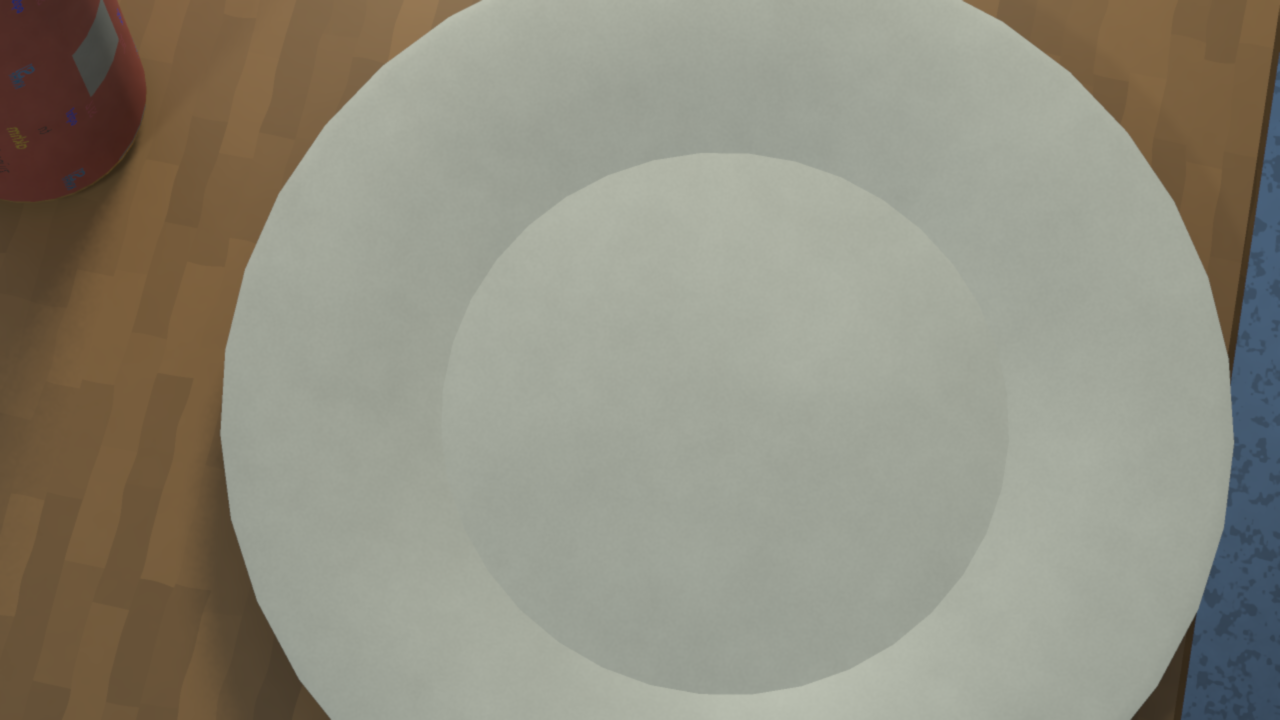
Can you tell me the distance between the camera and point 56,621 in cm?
61.0

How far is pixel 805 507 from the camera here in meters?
0.62

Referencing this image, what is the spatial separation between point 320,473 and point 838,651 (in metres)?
0.12

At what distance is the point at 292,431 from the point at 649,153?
4.24 inches

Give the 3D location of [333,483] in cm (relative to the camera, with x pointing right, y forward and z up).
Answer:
(-6.8, 60.8, -2.8)

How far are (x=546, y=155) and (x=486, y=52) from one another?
0.091 ft

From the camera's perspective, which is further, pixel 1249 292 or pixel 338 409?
pixel 1249 292

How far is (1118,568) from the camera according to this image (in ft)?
1.97

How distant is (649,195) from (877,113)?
57 millimetres

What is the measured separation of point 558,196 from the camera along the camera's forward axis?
2.096 ft

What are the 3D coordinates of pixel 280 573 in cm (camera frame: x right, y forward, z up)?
(-7.9, 59.7, -4.7)

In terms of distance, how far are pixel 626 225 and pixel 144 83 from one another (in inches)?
4.68

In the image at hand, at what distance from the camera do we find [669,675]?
60.3 cm

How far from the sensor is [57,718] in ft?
1.98

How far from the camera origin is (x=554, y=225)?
0.64m

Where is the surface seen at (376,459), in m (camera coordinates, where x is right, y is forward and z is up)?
(-0.059, 0.613, -0.022)

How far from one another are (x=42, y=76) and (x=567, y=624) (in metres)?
0.17

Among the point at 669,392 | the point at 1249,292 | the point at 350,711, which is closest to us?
the point at 350,711

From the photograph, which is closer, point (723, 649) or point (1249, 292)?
point (723, 649)

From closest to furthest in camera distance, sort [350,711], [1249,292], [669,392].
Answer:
[350,711]
[669,392]
[1249,292]

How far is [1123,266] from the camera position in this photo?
0.62 m

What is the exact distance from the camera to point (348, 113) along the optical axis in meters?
0.63
